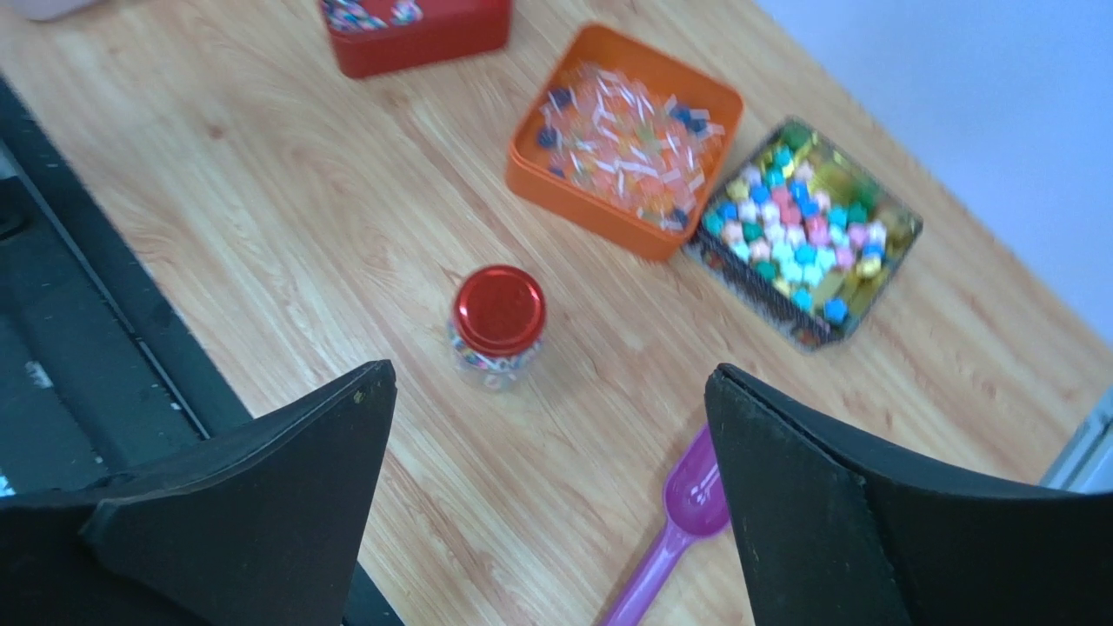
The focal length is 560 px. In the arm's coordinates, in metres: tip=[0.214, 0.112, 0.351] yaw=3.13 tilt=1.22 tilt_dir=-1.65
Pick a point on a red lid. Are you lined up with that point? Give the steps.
Red lid: at (500, 298)
Going straight down, the gripper lands at: (480, 463)
Offset right in the image ≈ 0.003 m
Offset up in the image ≈ 0.095 m
Image right, in the arm's axes = (cos(yaw), sin(yaw)) = (cos(3.13), sin(3.13)) = (-1.000, 0.012)
Image up, in the arm's axes = (-sin(yaw), cos(yaw)) = (-0.012, -1.000)
Move = offset right × image right + offset up × image up = 0.003 × (-1.000, 0.012) + 0.095 × (-0.012, -1.000) = (-0.004, -0.095) m
Goal = tip + move = (0.214, 0.112) + (-0.004, -0.095) = (0.210, 0.017) m
Length of the move = √((-0.004)² + (-0.095)²) = 0.095 m
Lined up (within 0.02 m)? 0.095 ≥ 0.02, so no
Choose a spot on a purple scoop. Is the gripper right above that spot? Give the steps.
Purple scoop: at (697, 514)
Going straight down, the gripper lands at: (480, 463)
Offset right in the image ≈ 0.175 m
Offset up in the image ≈ -0.042 m
Image right, in the arm's axes = (cos(yaw), sin(yaw)) = (cos(3.13), sin(3.13)) = (-1.000, 0.012)
Image up, in the arm's axes = (-sin(yaw), cos(yaw)) = (-0.012, -1.000)
Move = offset right × image right + offset up × image up = 0.175 × (-1.000, 0.012) + (-0.042) × (-0.012, -1.000) = (-0.174, 0.044) m
Goal = tip + move = (0.214, 0.112) + (-0.174, 0.044) = (0.040, 0.156) m
Length of the move = √((-0.174)² + 0.044²) = 0.179 m
Lined up (within 0.02 m)? 0.179 ≥ 0.02, so no
